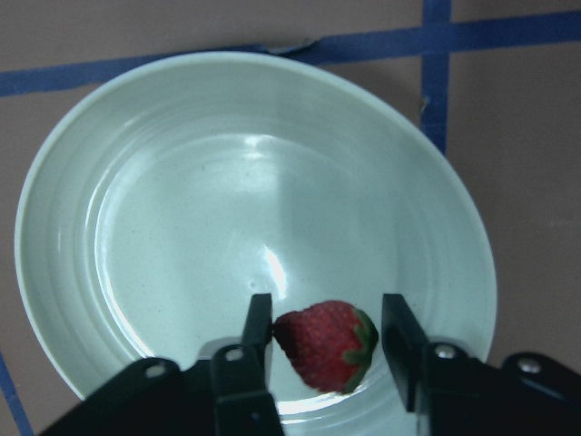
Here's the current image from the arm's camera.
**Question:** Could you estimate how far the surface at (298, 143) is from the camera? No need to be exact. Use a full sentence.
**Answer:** In this image, the depth of the surface at (298, 143) is roughly 164 millimetres.

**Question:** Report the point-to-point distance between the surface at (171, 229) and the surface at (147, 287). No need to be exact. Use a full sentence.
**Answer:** The surface at (171, 229) and the surface at (147, 287) sit about 33 millimetres from each other.

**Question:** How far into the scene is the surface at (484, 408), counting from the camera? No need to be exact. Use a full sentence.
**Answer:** Relative to the camera, the surface at (484, 408) sits at a depth of 84 millimetres.

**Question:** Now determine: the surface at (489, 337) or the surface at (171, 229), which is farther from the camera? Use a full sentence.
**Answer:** Seen from the camera, of the surface at (489, 337) and the surface at (171, 229) the further one is the surface at (171, 229).

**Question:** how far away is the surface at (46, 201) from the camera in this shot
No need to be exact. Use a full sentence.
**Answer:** In this image, the depth of the surface at (46, 201) is roughly 176 millimetres.

